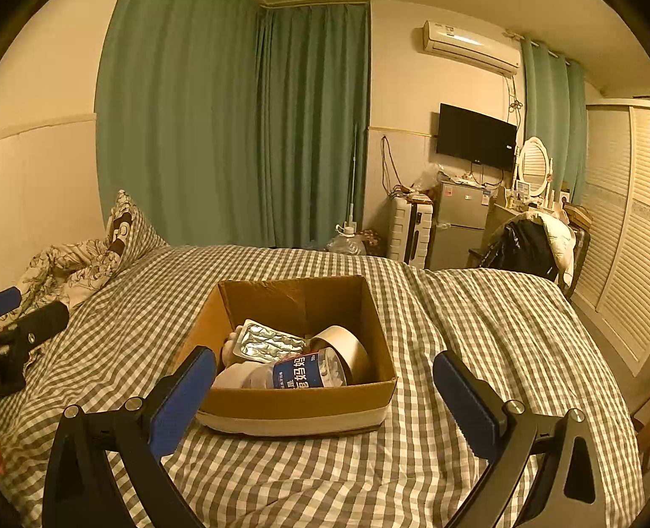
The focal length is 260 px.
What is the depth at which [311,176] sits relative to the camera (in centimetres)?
213.9

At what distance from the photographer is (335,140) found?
197.0cm

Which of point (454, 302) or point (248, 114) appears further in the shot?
point (248, 114)

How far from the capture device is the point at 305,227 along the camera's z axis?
231.1 cm

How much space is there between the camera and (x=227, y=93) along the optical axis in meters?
1.440

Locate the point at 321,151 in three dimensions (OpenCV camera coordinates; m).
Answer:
(-0.029, -0.921, 1.989)

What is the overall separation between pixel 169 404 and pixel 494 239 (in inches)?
57.48

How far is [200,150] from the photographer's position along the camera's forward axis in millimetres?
1309

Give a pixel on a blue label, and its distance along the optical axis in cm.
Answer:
(298, 373), 24.0 cm

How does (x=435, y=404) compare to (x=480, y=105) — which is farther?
(x=480, y=105)

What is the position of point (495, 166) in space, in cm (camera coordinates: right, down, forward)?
(139.8, -81.9, 169.9)

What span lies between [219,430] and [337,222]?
2101mm

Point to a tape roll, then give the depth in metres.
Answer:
(347,345), 0.291 metres

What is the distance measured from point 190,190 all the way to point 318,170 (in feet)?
3.628

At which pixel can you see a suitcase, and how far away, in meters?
(410, 233), 1.716 meters

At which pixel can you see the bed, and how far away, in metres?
(473, 311), 0.446 metres

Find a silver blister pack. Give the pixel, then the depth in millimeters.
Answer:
(269, 341), 329 millimeters

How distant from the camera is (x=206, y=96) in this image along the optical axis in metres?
1.232

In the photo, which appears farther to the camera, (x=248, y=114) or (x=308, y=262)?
(x=248, y=114)

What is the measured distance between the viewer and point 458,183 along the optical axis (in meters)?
1.592

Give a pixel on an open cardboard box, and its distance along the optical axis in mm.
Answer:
(300, 402), 211 mm

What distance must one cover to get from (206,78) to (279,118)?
860mm

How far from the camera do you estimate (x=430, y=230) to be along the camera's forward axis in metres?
1.737
